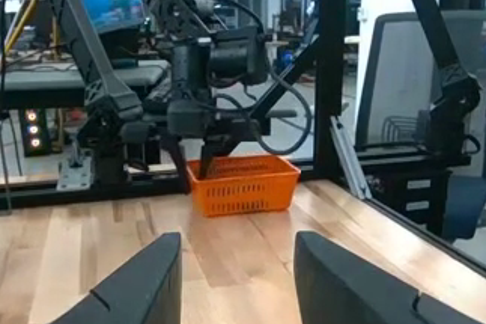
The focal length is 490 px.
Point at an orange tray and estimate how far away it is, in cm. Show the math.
Location: (247, 184)
Opposite edges: (192, 189), (296, 179)
Span in pixels = √((296 − 192)² + (189 − 179)²) = 104 px
True span ≈ 15.0 cm
Depth = focal length × true span / span in pixels = 490 × 15.0 / 104 = 70.7 cm
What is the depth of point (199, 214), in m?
0.68
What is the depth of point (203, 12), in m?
0.63
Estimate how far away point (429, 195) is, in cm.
85.0
